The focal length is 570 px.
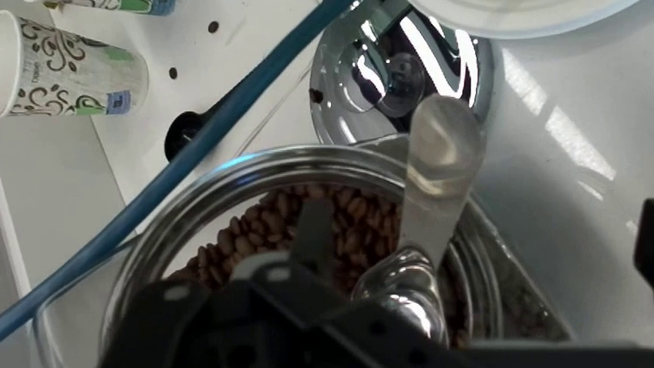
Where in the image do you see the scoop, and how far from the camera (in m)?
(440, 183), 0.176 m

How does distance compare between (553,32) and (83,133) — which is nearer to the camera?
(553,32)

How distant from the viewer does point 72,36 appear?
19.74 inches

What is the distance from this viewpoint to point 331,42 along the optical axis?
36.6cm

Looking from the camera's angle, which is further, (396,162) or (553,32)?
(553,32)

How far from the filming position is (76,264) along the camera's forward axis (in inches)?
8.95

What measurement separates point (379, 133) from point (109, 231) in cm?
16.7

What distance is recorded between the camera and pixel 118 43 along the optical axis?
585 millimetres

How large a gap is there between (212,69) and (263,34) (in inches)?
2.66

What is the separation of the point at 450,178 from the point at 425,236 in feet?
0.09

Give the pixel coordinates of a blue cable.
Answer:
(264,75)

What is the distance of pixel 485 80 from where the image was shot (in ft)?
0.98

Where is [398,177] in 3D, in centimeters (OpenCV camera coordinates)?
(2.7, -0.2, 21.2)

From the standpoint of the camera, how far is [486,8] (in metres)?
0.29

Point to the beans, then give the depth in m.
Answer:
(361, 218), 0.238 m

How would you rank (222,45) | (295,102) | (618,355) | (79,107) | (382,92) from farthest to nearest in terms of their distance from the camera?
(79,107), (222,45), (295,102), (382,92), (618,355)

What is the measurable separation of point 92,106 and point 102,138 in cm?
9.1

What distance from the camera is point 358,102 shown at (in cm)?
33.9

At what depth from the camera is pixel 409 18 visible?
329mm

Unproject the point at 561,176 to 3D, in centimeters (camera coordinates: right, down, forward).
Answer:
(12.0, -0.4, 27.9)

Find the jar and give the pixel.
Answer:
(311,164)
